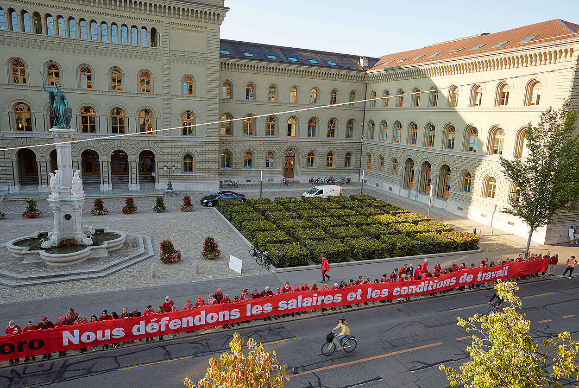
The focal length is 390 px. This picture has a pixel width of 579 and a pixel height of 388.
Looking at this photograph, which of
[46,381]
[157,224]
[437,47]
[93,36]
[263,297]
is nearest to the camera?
[46,381]

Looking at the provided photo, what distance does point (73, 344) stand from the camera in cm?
1362

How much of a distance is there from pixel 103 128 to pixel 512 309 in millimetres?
39699

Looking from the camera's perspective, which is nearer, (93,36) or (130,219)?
(130,219)

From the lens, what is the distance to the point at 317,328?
16172 millimetres

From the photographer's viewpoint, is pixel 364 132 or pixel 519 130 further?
pixel 364 132

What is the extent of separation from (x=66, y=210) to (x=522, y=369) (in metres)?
23.5

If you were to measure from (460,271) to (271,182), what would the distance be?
32426 mm

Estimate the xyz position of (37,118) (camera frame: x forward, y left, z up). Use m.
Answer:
(36.50, 23.91, 7.11)

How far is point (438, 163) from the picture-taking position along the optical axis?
39469mm

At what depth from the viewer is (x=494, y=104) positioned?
33.2 meters

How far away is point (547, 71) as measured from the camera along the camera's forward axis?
2773 cm

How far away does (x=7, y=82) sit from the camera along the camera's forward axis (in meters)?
35.2

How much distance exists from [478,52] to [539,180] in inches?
638

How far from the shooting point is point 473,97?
3559 cm

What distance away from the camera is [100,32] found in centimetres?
3684

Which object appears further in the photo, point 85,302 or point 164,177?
point 164,177

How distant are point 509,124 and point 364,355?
25896 mm

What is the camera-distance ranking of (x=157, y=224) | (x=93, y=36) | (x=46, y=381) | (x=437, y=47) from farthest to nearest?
(x=437, y=47), (x=93, y=36), (x=157, y=224), (x=46, y=381)

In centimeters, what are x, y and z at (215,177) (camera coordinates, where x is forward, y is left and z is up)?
(4319, 834, 187)

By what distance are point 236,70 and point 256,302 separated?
35.7 metres

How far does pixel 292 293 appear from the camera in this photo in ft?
54.9

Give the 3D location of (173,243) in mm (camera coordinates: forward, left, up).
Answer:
(26016, 7871, -3317)
